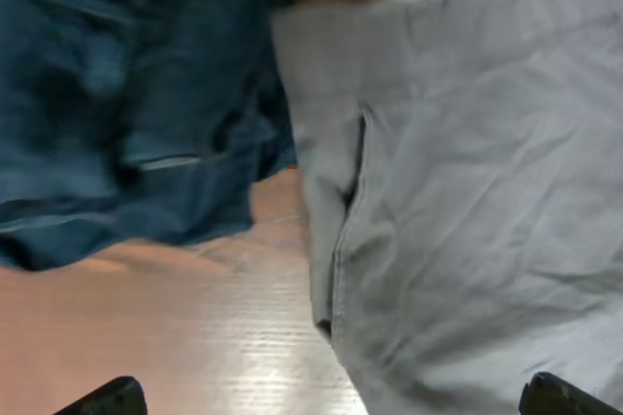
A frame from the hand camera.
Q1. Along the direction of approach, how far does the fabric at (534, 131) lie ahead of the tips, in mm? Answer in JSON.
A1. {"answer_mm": 194}

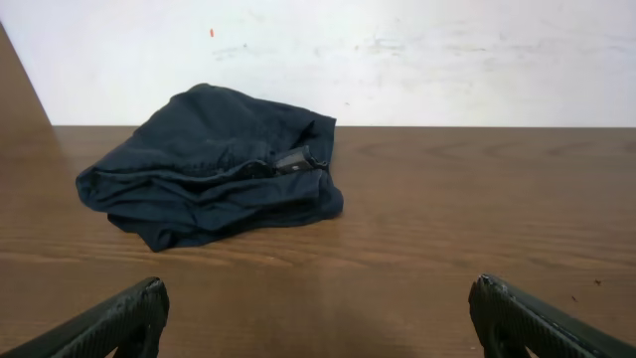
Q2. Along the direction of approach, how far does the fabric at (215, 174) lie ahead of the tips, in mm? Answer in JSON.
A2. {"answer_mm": 215}

